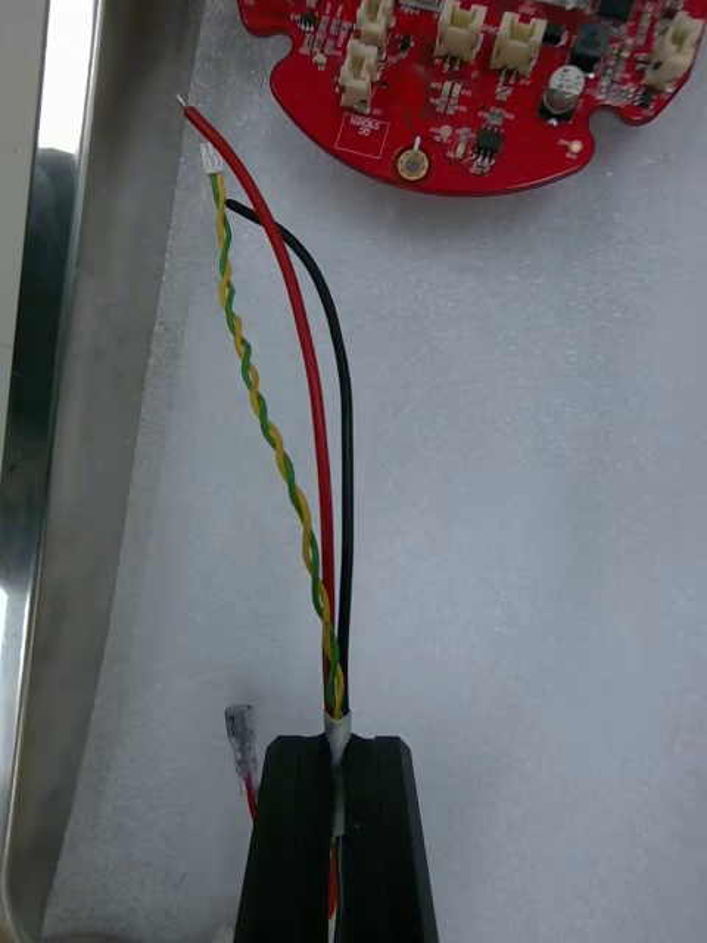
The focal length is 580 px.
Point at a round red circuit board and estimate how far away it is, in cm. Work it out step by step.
Location: (457, 72)
Opposite edges: (276, 97), (672, 97)
Apparent span = 672 - 276 = 396 px
Real span ≈ 7.6 cm
Distance = focal length × real span / apparent span = 580 × 7.6 / 396 = 11.1 cm
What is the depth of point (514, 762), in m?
0.150
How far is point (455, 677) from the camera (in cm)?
14.7
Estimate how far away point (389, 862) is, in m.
0.079
